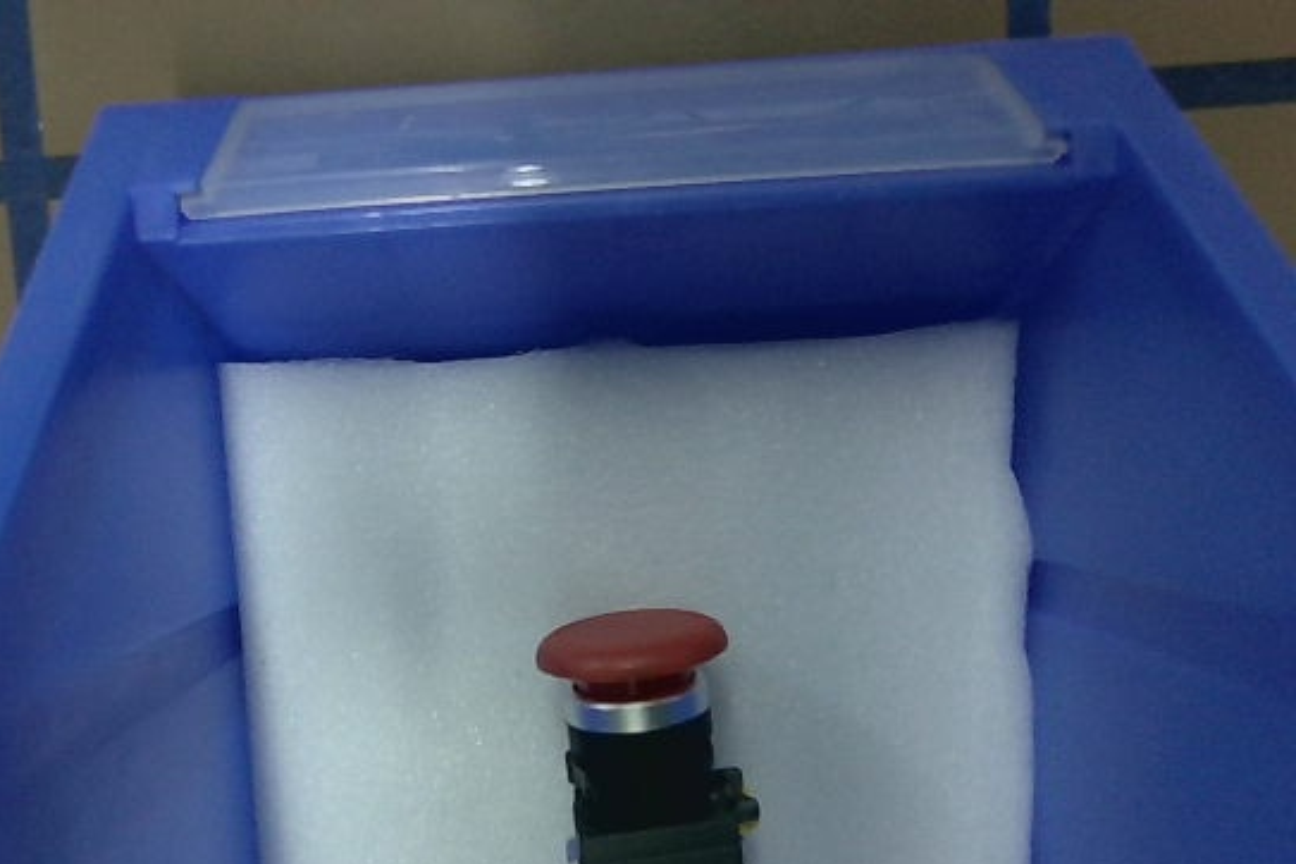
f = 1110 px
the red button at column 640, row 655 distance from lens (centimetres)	20.8
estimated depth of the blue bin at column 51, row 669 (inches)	6.4
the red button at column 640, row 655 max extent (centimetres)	3.5
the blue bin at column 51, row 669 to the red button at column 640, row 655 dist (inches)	4.0
